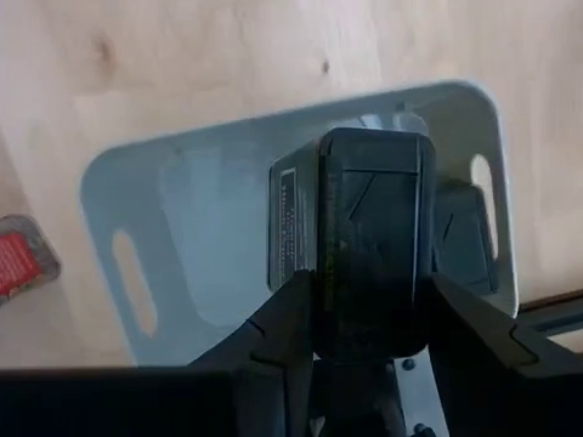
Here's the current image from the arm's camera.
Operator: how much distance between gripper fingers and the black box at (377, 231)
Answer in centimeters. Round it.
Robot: 2cm
